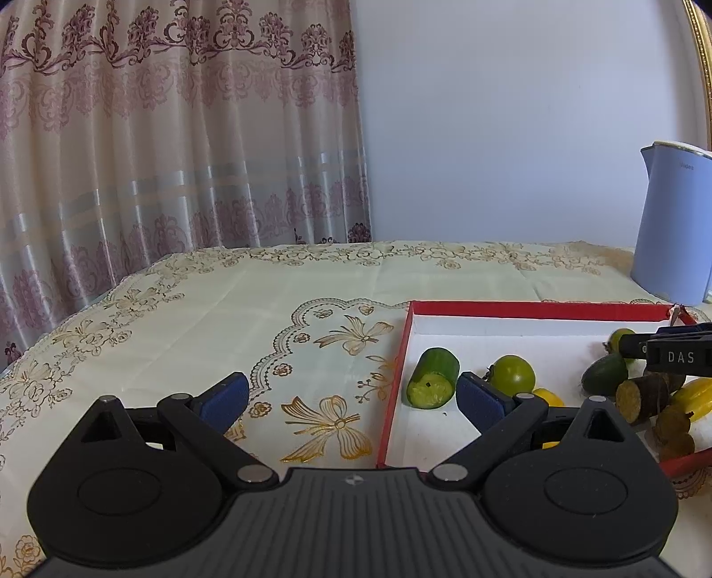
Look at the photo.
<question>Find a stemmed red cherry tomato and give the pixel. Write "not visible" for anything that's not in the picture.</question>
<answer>not visible</answer>
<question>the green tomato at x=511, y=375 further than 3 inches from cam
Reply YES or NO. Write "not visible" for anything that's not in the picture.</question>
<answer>YES</answer>
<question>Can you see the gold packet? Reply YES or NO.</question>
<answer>NO</answer>
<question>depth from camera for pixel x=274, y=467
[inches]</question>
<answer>7.3 inches</answer>
